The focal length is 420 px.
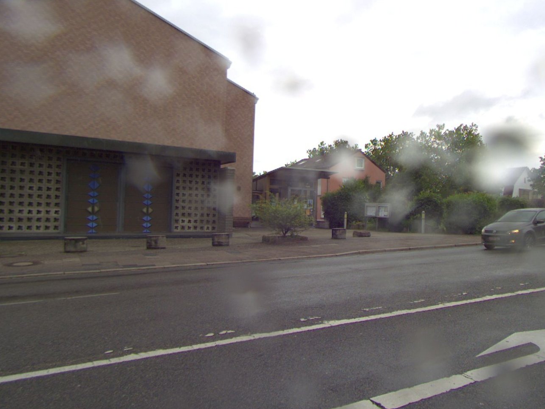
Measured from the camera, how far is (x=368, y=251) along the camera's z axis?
13228 mm

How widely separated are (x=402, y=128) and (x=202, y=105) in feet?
198

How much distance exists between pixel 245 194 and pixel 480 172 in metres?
28.7

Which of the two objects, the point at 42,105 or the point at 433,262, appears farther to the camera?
the point at 42,105

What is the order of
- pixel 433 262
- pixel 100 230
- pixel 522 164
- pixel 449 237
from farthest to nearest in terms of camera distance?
pixel 522 164, pixel 100 230, pixel 449 237, pixel 433 262

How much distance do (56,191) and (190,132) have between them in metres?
8.24

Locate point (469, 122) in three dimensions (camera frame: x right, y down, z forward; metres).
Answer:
(32.07, -12.89, 65.21)

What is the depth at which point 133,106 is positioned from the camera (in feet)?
75.4

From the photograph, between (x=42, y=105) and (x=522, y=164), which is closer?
(x=42, y=105)

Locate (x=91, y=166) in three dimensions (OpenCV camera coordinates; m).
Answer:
(-7.73, -1.58, 18.88)

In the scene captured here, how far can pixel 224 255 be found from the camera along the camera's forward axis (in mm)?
12221

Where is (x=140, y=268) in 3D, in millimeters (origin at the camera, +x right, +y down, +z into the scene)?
(-3066, 1438, 10262)

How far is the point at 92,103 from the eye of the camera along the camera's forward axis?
2212 centimetres

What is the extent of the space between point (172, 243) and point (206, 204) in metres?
6.43

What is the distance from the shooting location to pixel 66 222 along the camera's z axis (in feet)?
60.7

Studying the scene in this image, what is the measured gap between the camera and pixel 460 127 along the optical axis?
6414cm

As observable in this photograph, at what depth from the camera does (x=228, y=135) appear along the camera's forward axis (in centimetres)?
2812

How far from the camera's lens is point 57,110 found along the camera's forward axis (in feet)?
70.3

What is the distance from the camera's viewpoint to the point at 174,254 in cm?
1210

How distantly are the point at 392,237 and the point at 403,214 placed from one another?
9.04 meters

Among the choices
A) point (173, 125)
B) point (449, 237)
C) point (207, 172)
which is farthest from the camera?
point (173, 125)

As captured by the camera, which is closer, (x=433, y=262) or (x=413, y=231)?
(x=433, y=262)

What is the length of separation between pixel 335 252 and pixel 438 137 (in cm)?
5899
